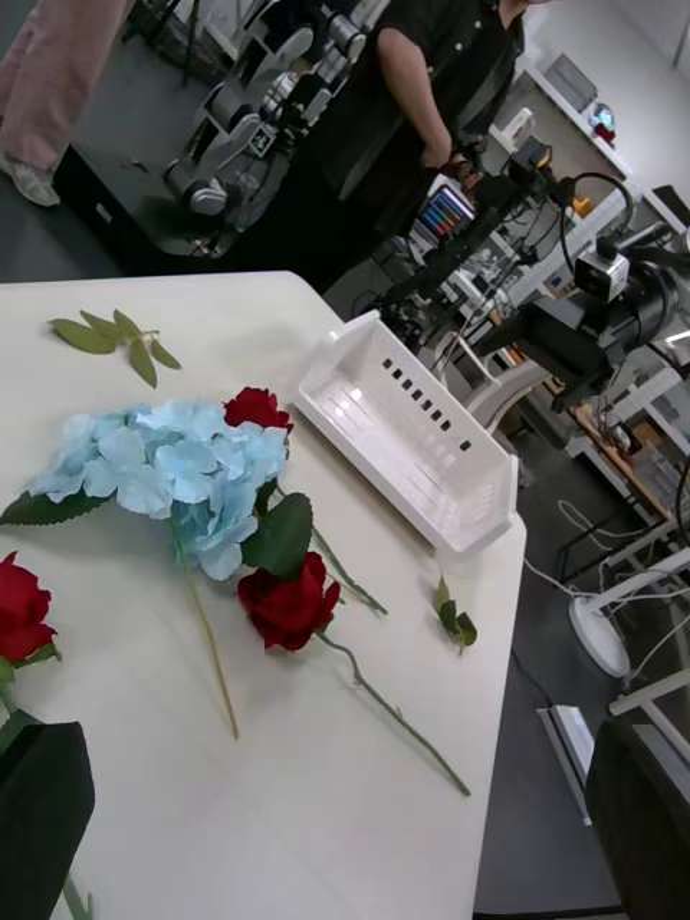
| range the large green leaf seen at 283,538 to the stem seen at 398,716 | 22.7cm |
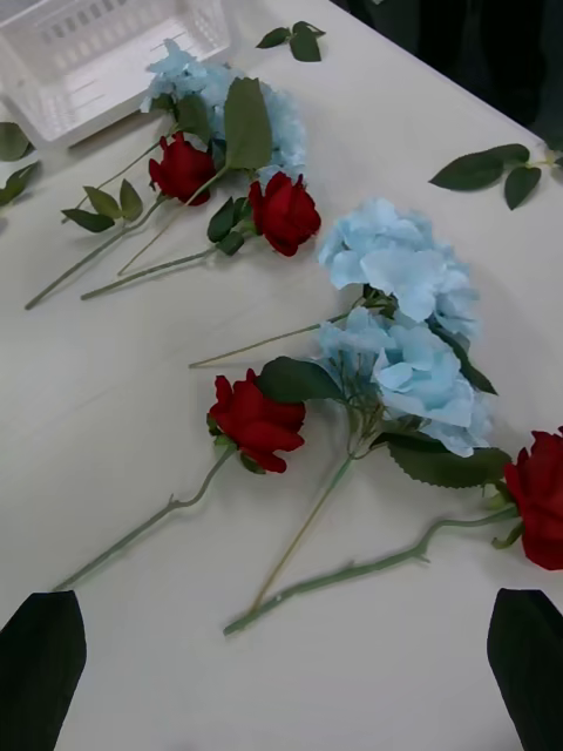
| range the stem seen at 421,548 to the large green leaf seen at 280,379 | 17.2cm |
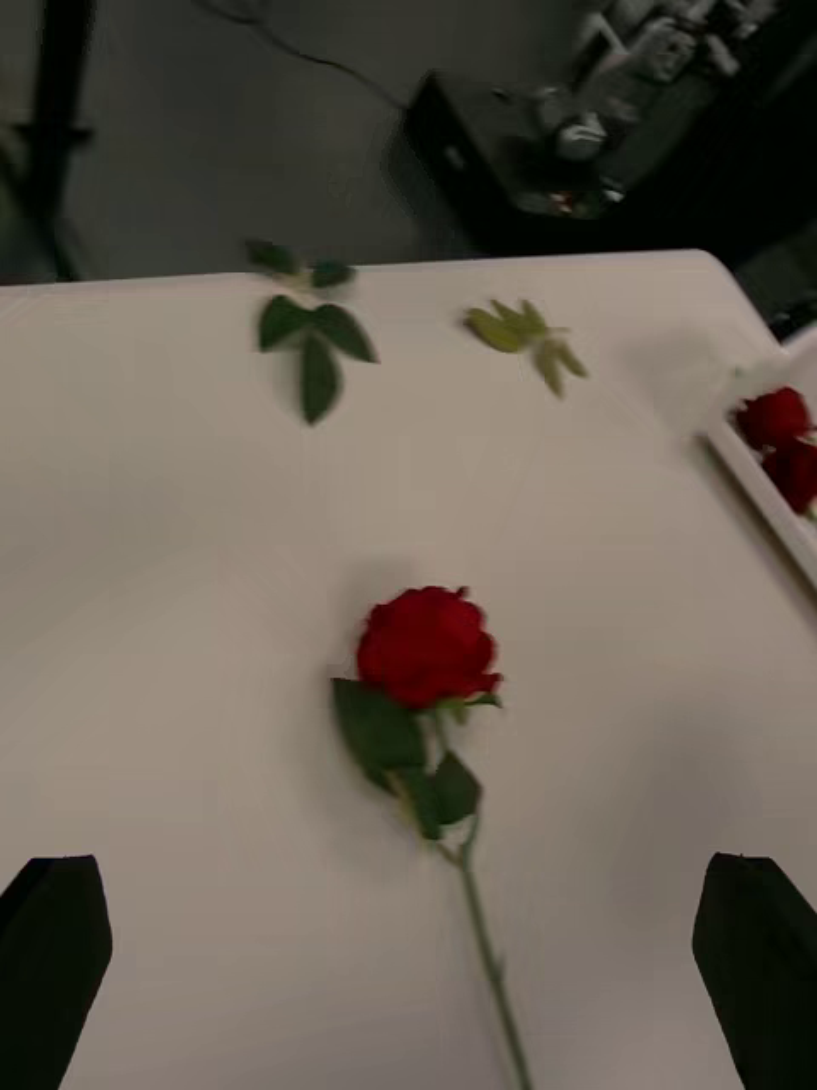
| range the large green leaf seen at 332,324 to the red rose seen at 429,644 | 26.9cm |
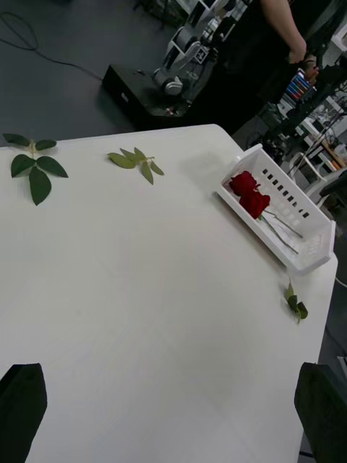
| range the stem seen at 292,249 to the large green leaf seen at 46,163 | 72.3cm |
